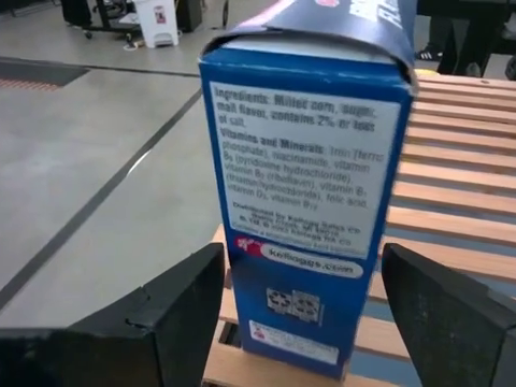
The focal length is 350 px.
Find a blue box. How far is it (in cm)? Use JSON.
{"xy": [309, 79], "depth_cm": 6.7}
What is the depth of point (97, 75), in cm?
313.4
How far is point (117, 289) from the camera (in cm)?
138.3
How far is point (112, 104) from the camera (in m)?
2.687
